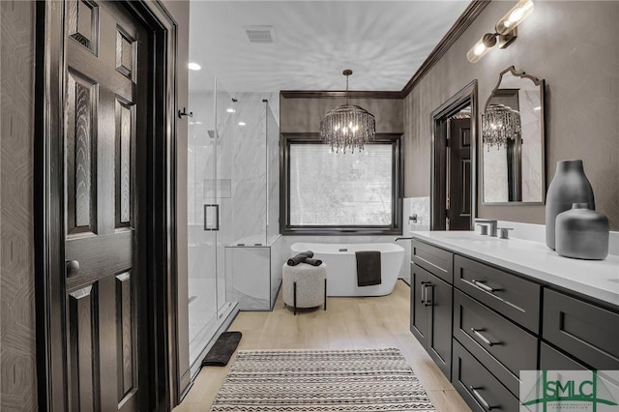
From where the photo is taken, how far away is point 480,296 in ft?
4.90

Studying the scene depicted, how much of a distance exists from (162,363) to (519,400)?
1629 millimetres

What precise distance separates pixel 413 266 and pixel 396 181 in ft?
8.00

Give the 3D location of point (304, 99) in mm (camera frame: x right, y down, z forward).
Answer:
(-76, -1530, 4559)

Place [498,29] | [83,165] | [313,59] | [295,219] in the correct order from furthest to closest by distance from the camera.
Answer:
[295,219]
[313,59]
[498,29]
[83,165]

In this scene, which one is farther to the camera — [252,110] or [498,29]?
[252,110]

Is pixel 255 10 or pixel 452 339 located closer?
pixel 452 339

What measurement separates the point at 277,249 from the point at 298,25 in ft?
8.01

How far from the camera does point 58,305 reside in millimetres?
1005

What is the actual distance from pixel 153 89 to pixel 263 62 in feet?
6.92

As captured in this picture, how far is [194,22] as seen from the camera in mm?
2740

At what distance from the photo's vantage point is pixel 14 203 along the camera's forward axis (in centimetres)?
87

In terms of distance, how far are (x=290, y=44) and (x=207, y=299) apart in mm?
2487

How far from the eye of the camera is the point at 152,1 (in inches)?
59.1

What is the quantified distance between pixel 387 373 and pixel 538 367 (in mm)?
1160

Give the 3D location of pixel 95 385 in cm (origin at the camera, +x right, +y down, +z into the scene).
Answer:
(-87, 73, 129)

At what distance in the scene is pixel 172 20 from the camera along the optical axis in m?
1.69

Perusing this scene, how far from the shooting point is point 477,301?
1.52 metres

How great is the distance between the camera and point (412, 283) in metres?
2.47

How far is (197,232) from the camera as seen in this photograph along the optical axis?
2518mm

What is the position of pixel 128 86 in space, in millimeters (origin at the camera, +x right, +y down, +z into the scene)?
(-868, -572, 1524)

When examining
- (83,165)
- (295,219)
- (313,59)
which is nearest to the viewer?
(83,165)

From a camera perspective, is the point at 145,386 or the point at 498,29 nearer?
the point at 145,386
